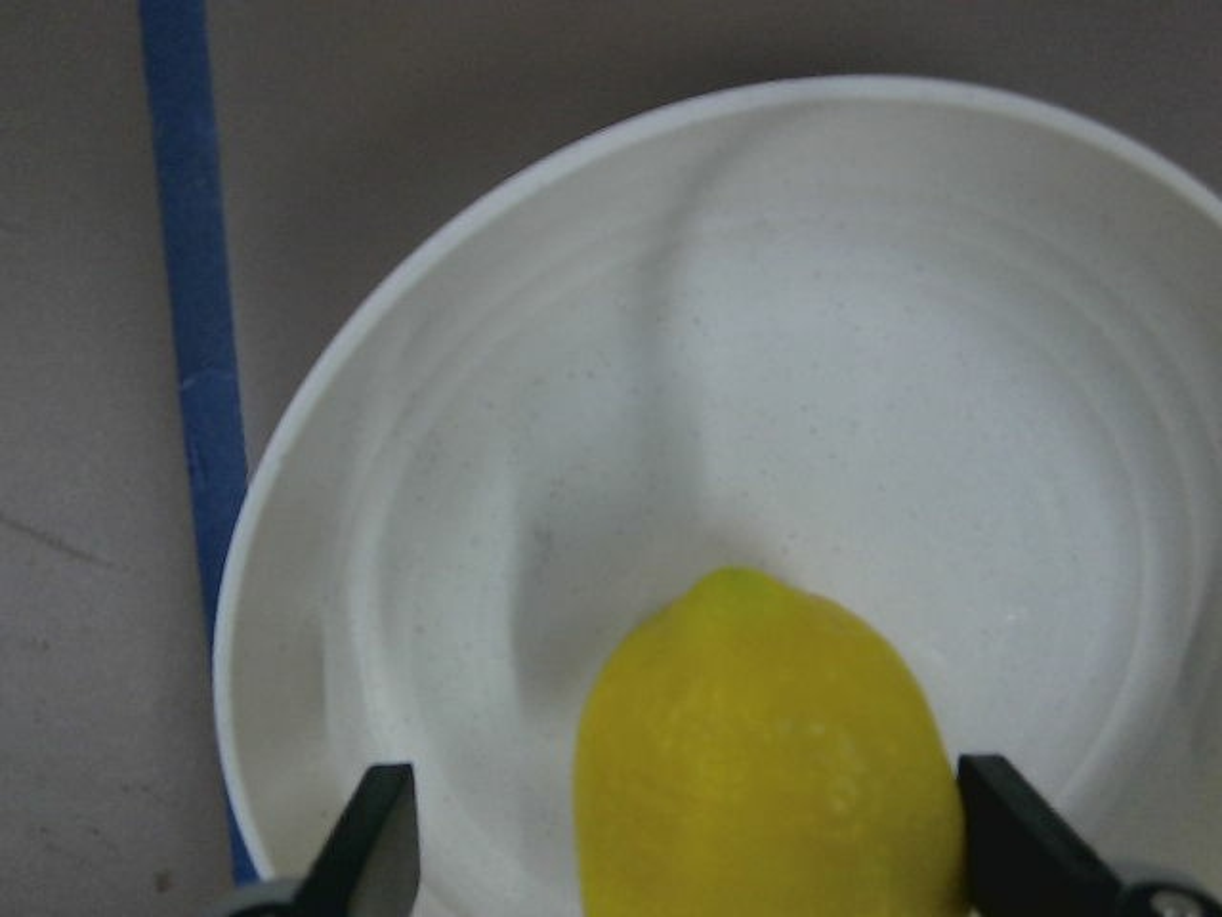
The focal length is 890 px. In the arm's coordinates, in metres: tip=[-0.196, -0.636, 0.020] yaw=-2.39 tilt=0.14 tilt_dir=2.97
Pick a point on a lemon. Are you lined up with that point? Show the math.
Lemon: at (764, 765)
Going straight down, the gripper lands at: (668, 734)
Offset right in the picture ≈ 0.007 m
Offset up in the picture ≈ 0.022 m, after correcting for the viewing angle (in raw pixels, the point is below the landing spot)
Picture right, in the arm's axes = (cos(yaw), sin(yaw)) = (cos(-2.39), sin(-2.39)) = (-0.731, -0.683)
Picture up, in the arm's axes = (-sin(yaw), cos(yaw)) = (0.683, -0.731)
Move = offset right × picture right + offset up × picture up = 0.007 × (-0.731, -0.683) + 0.022 × (0.683, -0.731) = (0.010, -0.021) m
Target = tip + move = (-0.196, -0.636) + (0.010, -0.021) = (-0.186, -0.657) m
Distance to move = √(0.010² + (-0.021)²) = 0.023 m
Lined up (within 0.02 m)? 0.023 ≥ 0.02, so no
